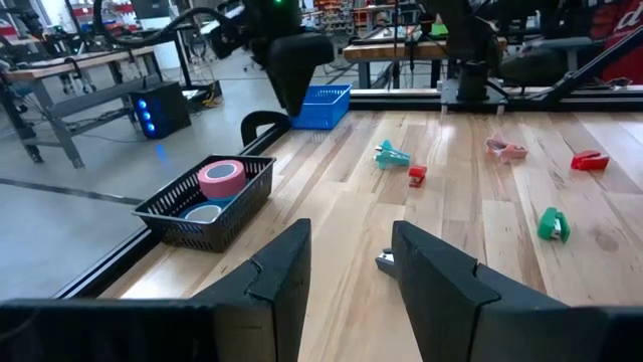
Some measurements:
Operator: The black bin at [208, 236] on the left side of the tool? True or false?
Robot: True.
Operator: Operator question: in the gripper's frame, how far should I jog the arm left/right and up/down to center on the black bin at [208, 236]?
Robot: Left 5.3 inches and down 4.6 inches.
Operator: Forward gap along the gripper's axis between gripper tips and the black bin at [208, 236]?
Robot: About 8.4 inches.
